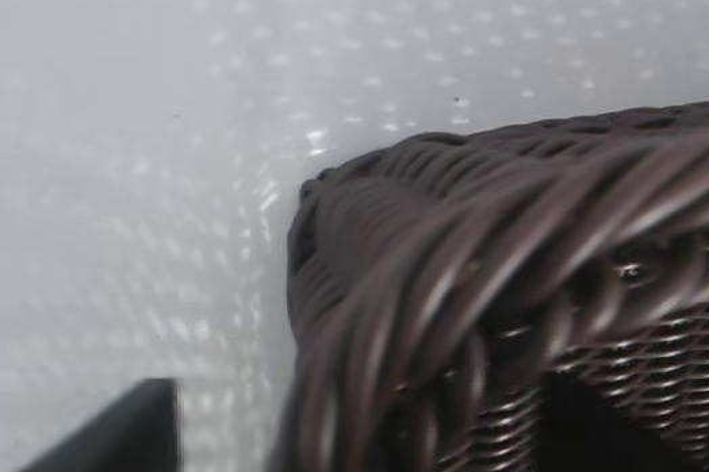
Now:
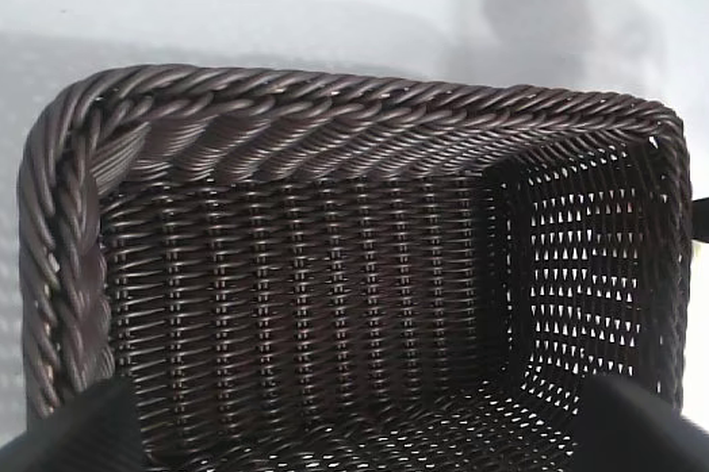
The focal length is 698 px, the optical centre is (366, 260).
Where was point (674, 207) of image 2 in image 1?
out of view
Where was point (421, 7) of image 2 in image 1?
out of view
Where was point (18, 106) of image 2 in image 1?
[205, 47]
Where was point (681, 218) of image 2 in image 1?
out of view
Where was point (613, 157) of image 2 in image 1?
out of view
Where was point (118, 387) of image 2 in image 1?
on the gripper
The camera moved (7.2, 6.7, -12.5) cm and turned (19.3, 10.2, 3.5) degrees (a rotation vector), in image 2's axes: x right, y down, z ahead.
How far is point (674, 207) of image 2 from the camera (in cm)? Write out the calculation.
In image 1: out of view, so can't triangulate
Depth ≈ 31.1 cm
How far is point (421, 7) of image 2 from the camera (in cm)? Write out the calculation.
In image 1: out of view, so can't triangulate
Depth ≈ 37.0 cm
